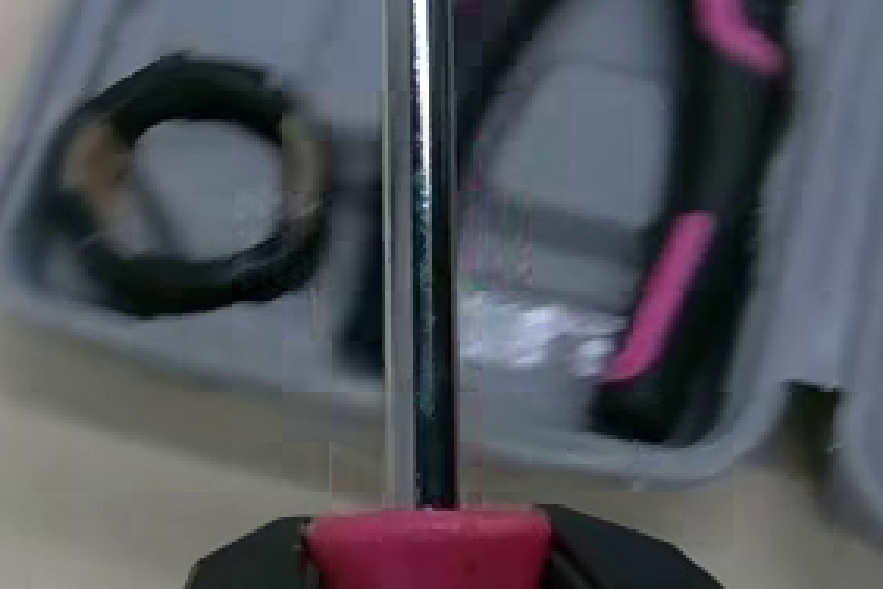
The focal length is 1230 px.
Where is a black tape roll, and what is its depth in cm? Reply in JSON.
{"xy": [183, 89], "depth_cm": 20.1}
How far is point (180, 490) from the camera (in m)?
0.20
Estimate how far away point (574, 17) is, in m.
0.20
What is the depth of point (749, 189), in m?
0.18
